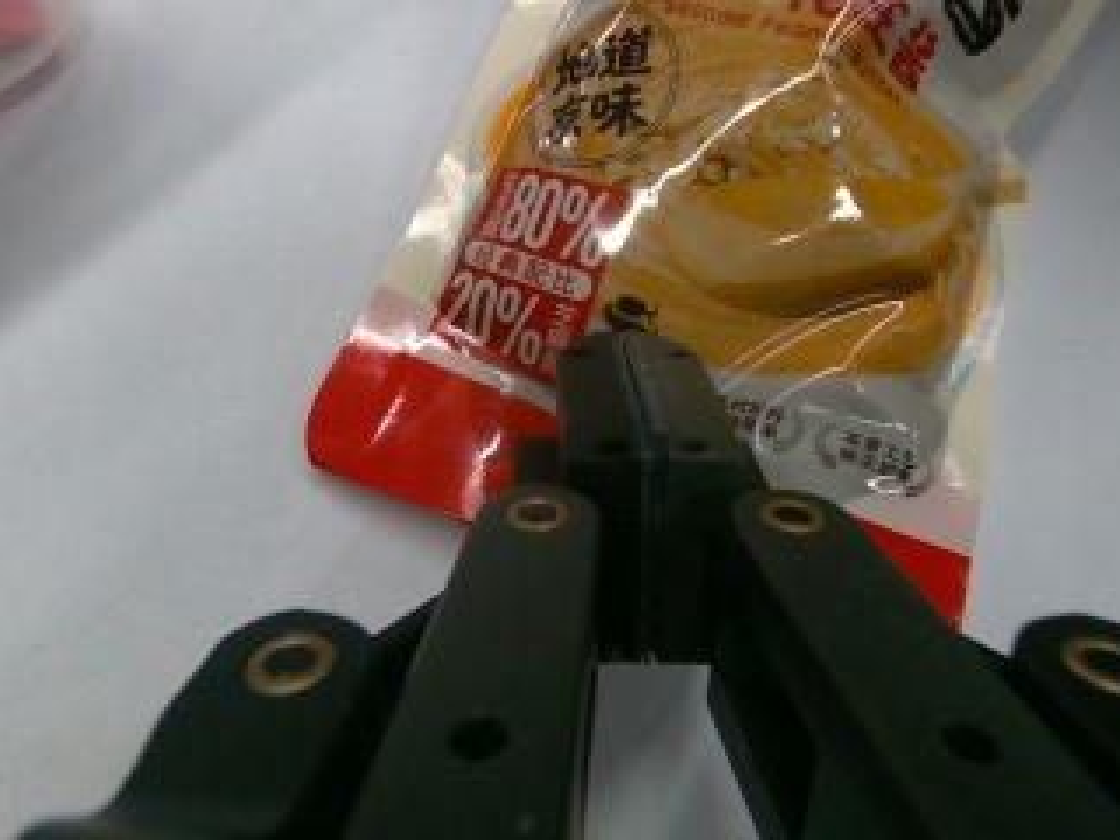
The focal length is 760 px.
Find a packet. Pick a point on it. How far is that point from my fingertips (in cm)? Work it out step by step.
Where the fingertips would meet: pixel (638, 433), depth ≈ 11.2 cm
Packet: pixel (726, 183), depth ≈ 11.2 cm
Ahead = object depth − fingertip depth = 11.2 − 11.2 = 0.0 cm
Right of the fingertips ≈ 1.3 cm
Down from the fingertips ≈ -3.7 cm
Straight-line distance = √(ahead² + right² + down²) = √(0.0² + 1.3² + (-3.7)²) = 3.9 cm
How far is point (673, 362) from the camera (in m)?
0.094
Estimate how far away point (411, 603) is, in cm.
10.3
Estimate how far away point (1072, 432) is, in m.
0.120
